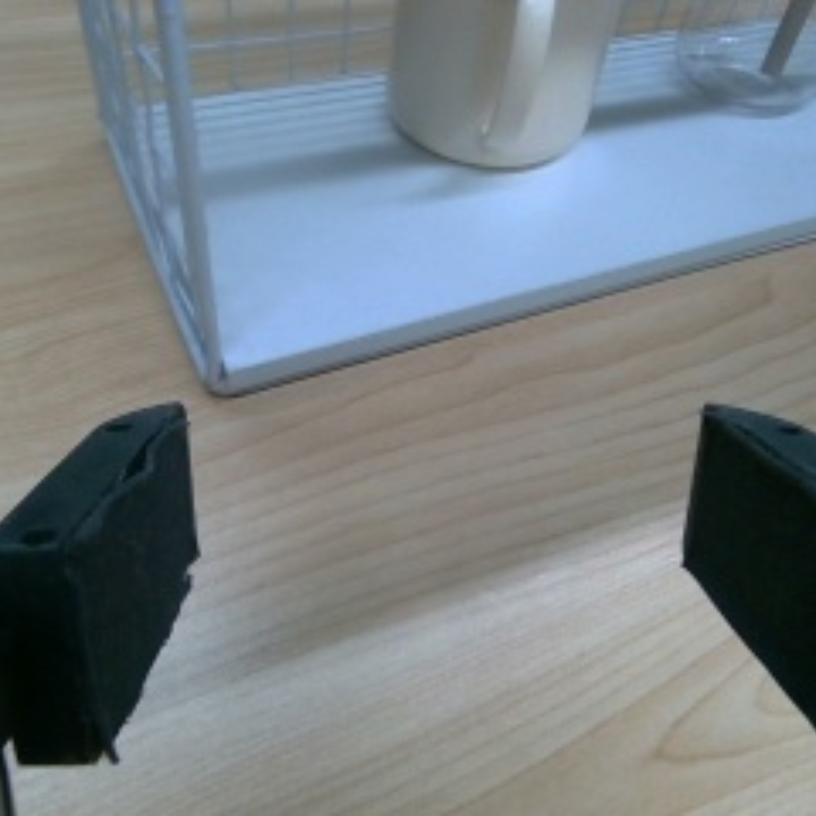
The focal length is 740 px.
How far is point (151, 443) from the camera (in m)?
0.089
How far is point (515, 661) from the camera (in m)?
0.187
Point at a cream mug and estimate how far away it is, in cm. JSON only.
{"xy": [498, 76], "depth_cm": 23.8}
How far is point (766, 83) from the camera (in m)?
0.324
